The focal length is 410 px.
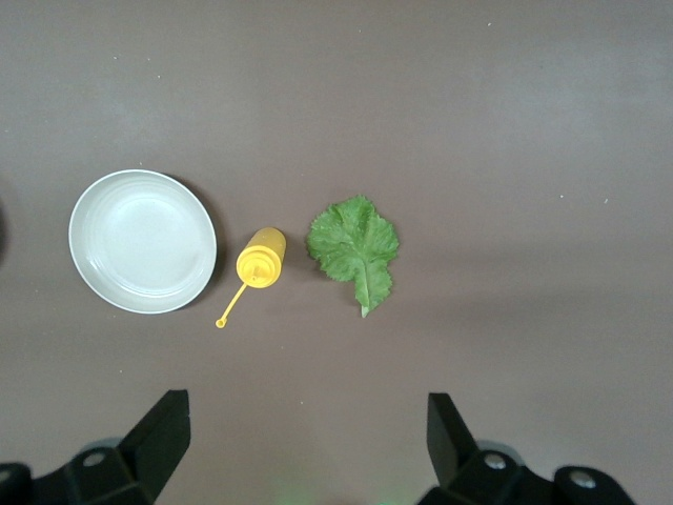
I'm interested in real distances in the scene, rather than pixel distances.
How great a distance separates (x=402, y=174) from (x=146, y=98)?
13.88 inches

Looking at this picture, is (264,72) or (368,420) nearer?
(264,72)

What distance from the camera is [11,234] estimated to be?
0.567 m

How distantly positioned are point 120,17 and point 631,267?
776 millimetres

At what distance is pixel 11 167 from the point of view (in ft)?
1.795

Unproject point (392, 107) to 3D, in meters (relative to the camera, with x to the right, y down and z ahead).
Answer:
(0.071, -0.193, 0.536)

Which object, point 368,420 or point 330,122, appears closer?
point 330,122

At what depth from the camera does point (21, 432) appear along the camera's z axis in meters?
0.634

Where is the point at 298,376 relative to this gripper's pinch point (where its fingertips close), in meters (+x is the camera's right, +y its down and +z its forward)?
(-0.052, 0.126, 0.456)

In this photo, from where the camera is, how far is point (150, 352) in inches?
23.95

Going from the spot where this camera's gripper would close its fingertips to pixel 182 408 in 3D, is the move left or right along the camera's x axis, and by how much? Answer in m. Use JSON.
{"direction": "left", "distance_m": 0.045}

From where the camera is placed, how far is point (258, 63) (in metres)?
0.522

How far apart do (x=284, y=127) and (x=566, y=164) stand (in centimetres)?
38.8

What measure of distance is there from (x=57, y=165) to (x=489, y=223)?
60.0 cm

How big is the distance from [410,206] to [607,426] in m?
0.483

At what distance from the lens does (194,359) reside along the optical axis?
2.007 feet

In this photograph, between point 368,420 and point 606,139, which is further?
point 368,420

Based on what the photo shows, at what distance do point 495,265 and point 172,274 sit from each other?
1.513 feet

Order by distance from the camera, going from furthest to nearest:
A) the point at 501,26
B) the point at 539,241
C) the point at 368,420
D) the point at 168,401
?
the point at 368,420, the point at 539,241, the point at 501,26, the point at 168,401

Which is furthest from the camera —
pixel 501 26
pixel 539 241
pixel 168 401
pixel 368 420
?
pixel 368 420

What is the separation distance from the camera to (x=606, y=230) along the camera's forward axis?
576mm

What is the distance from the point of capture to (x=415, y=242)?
57.7cm

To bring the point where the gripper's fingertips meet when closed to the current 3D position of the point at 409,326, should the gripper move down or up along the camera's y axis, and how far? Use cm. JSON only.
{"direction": "down", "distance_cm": 4.8}

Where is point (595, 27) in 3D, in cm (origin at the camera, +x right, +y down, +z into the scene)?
(33.0, -29.2, 51.9)

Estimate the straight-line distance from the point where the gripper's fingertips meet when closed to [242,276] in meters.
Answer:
0.287

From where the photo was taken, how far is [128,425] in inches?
24.97

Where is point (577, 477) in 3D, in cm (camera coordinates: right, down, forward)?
(5.7, 5.3, 9.6)
